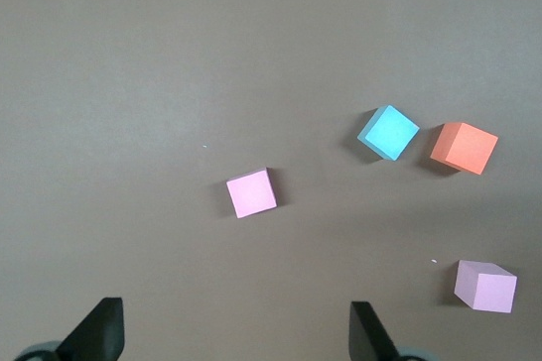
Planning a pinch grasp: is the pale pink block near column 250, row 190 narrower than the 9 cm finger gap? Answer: Yep
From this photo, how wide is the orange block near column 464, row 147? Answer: Around 8.1 cm
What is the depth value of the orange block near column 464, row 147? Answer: Around 57.4 cm
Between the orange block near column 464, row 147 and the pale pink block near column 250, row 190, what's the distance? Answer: Around 32.7 cm
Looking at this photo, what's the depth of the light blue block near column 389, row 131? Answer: Around 57.8 cm
